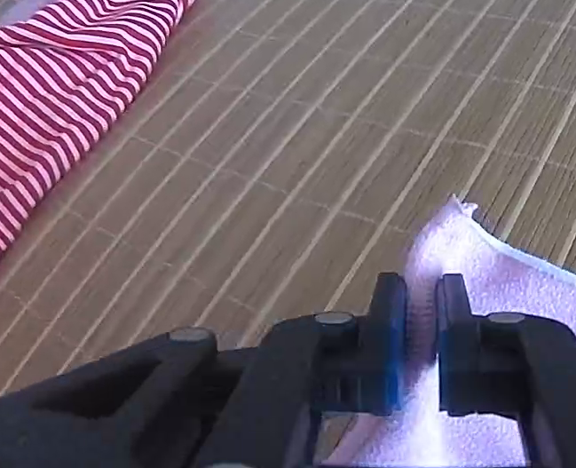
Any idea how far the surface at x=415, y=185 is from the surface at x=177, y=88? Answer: Around 20.4 centimetres
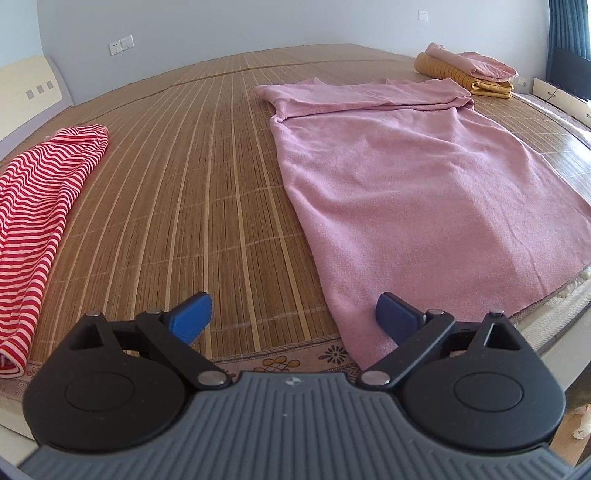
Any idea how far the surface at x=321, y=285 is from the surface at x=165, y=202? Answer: Around 17.7 centimetres
